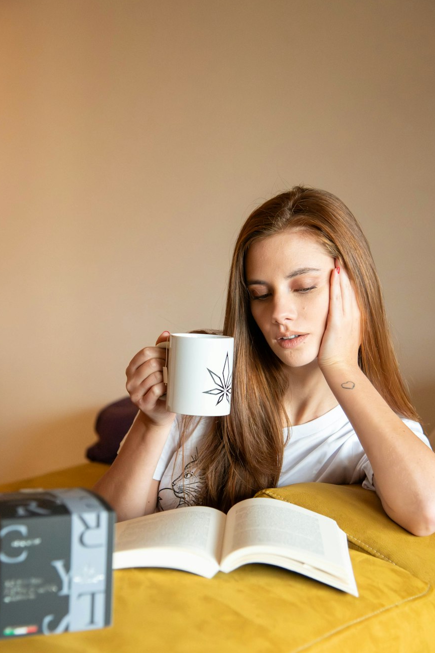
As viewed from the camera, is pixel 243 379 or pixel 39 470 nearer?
pixel 243 379

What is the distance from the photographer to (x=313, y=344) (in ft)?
3.83

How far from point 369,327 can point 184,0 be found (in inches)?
71.9

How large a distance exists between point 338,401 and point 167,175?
1700 mm

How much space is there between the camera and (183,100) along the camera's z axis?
2.47m

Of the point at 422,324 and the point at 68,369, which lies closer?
the point at 422,324

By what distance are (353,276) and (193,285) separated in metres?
1.32

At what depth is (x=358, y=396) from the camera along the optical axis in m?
1.08

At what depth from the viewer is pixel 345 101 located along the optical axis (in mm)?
2055

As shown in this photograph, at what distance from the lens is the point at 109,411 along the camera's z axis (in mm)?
2313

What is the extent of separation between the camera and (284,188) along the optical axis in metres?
2.21

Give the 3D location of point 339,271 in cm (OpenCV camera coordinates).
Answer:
(24, -11, 119)

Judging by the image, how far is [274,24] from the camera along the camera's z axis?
86.7 inches

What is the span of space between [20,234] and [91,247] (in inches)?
18.8

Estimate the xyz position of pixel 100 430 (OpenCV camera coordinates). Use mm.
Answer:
(-456, 402, 2330)

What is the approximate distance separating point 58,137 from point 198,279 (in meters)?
1.07

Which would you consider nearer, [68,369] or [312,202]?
[312,202]

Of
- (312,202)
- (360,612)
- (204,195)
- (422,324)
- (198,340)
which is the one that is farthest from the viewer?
(204,195)

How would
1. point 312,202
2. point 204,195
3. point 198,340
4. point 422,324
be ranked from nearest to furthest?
point 198,340 < point 312,202 < point 422,324 < point 204,195

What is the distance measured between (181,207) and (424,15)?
111 centimetres

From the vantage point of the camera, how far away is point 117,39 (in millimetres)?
2647

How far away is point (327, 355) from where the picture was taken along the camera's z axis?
3.75ft

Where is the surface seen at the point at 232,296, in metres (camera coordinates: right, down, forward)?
(0.03, -0.07, 1.29)
